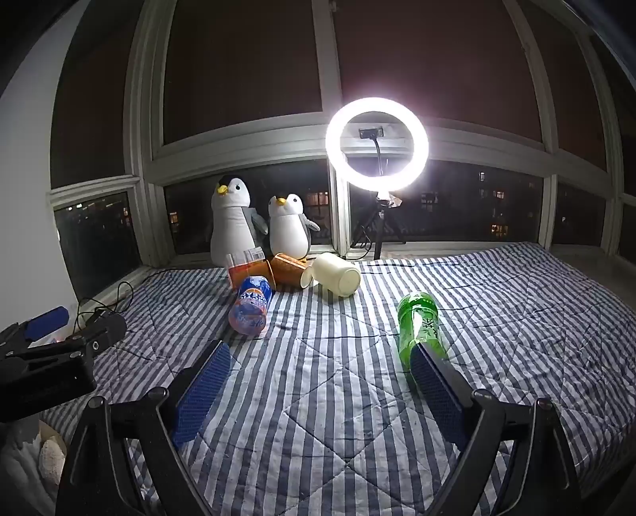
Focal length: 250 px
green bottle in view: Yes.
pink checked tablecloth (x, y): Not in the image.
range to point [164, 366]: 32cm.
